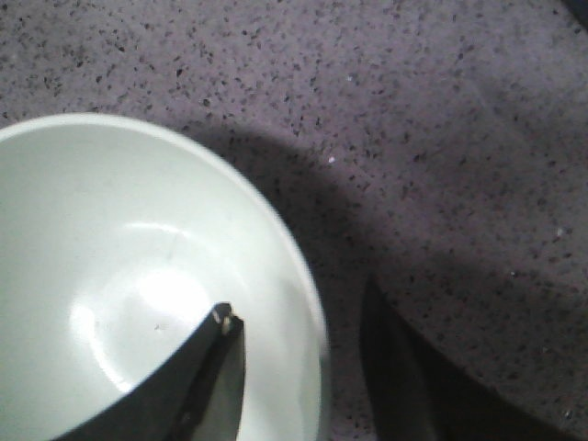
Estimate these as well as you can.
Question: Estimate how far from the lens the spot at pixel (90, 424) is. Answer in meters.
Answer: 0.07 meters

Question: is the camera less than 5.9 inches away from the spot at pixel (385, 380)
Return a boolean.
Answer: true

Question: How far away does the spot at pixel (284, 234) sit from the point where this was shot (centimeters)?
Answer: 11 centimeters

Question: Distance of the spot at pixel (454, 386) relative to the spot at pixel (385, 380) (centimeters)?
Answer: 2 centimeters

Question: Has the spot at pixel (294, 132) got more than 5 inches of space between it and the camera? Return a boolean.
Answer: true

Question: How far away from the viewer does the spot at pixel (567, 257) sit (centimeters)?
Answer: 15 centimeters

